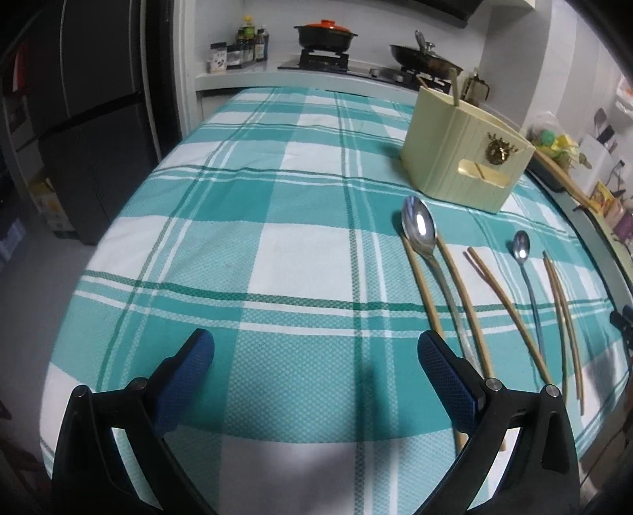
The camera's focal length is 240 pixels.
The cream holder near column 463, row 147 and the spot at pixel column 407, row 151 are 0.105 metres apart.
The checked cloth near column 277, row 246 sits 0.201 metres from the camera.
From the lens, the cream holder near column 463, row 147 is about 0.218 metres away.
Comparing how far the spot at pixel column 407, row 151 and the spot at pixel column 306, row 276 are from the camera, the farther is the spot at pixel column 407, row 151.
